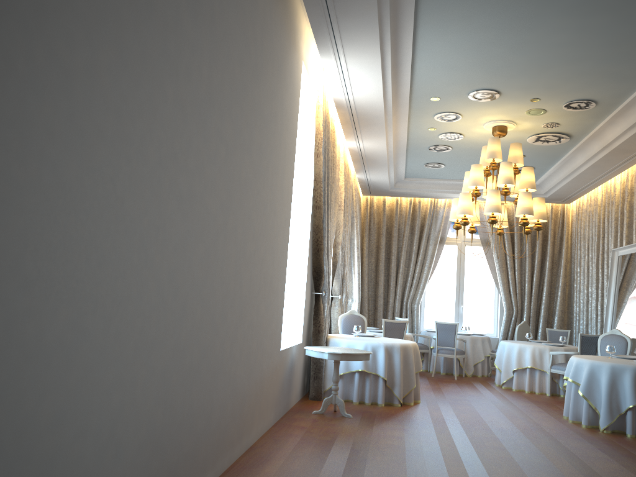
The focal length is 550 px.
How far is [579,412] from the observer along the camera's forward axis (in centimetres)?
713

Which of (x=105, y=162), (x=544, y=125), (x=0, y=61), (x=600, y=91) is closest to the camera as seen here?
(x=0, y=61)

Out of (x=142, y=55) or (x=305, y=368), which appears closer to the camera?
(x=142, y=55)

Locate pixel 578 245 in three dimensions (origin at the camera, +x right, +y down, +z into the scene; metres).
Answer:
(5.94, 0.15, 12.56)

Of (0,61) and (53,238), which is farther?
(53,238)

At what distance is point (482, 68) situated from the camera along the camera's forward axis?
679cm

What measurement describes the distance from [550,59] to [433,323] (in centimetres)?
1452

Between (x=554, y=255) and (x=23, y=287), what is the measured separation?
1326 centimetres

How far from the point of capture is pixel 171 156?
9.57ft

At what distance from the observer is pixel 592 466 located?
505 centimetres

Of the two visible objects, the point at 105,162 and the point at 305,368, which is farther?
the point at 305,368

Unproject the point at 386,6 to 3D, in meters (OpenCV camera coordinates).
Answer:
(0.64, -2.18, 5.18)

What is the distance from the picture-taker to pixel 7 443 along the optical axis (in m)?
1.78

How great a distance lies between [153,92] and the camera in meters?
2.67

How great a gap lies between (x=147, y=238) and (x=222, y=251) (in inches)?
45.4

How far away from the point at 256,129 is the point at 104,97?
2354 millimetres

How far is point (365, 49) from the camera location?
597 centimetres

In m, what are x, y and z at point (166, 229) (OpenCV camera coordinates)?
(-0.80, -0.05, 2.90)

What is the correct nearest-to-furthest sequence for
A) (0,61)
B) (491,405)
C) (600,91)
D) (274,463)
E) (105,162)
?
(0,61), (105,162), (274,463), (600,91), (491,405)

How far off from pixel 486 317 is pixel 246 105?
17.3 m

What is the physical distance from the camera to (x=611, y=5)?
17.2 feet

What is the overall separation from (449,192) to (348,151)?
130 inches

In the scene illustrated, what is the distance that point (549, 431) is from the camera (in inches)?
254
